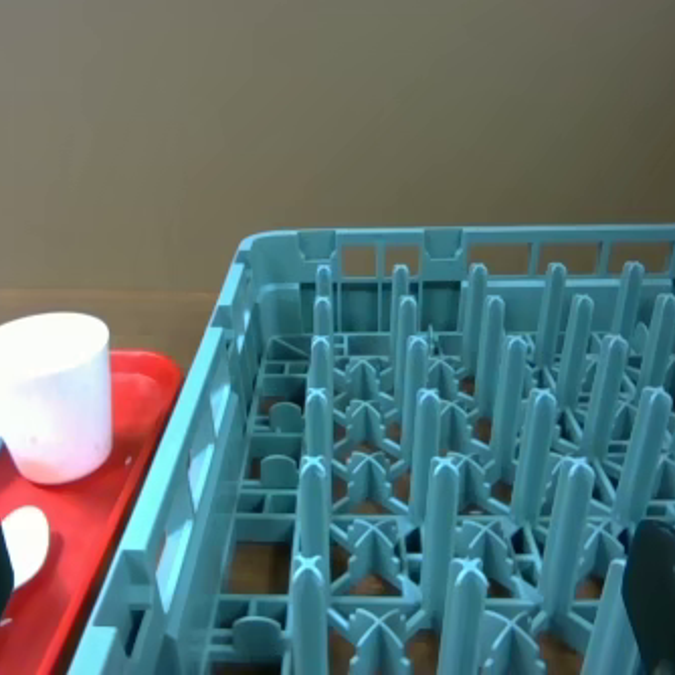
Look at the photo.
- A hand reaching in from which edge of the photo is less likely to knock the cup, right or left?
[A] left
[B] right
- [B] right
- If you stood opposite the camera facing the lens, which side is the cup on, left or right?
[A] left
[B] right
- [B] right
